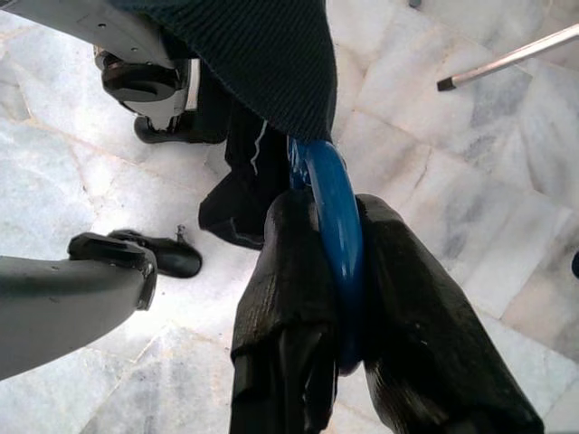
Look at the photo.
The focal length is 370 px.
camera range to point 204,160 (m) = 0.736
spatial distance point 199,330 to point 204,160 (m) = 0.339
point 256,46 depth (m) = 0.075
